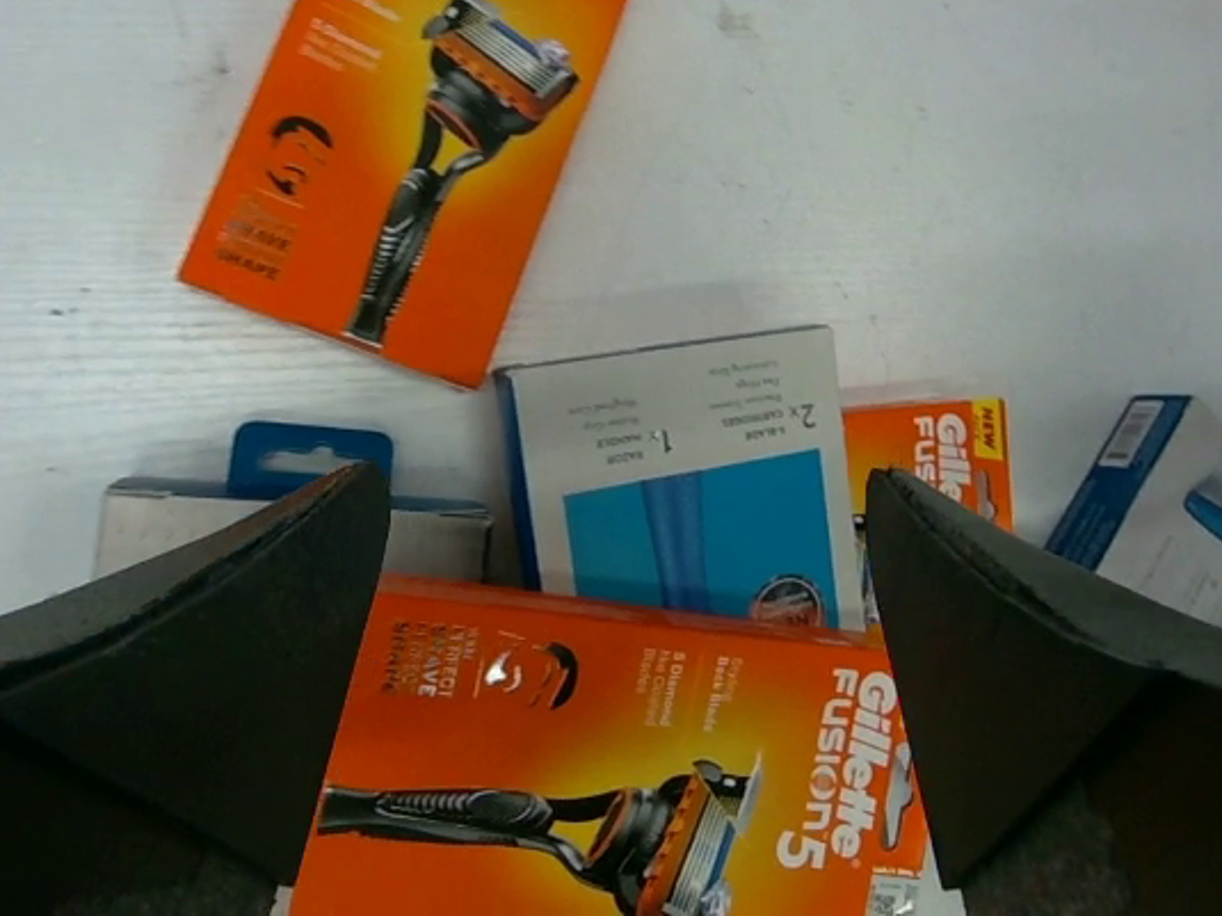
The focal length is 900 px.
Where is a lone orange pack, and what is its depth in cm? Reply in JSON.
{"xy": [419, 83], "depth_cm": 29.7}
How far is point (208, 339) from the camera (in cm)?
29.5
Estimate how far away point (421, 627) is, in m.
0.237
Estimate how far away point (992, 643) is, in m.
0.094
